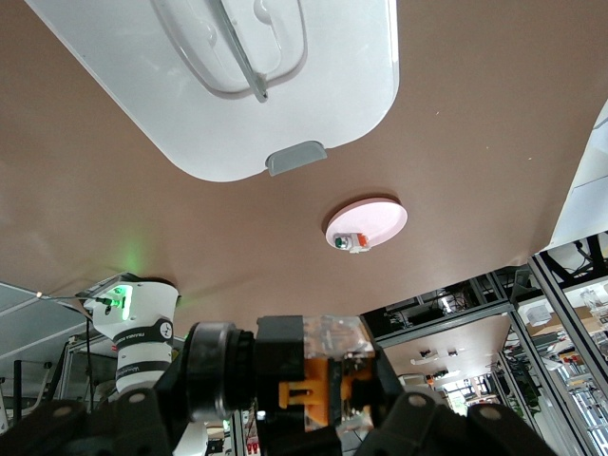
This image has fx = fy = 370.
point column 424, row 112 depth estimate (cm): 59
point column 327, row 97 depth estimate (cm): 34
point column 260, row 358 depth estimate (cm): 13
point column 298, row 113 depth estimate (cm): 35
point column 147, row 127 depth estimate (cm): 33
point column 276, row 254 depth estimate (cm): 88
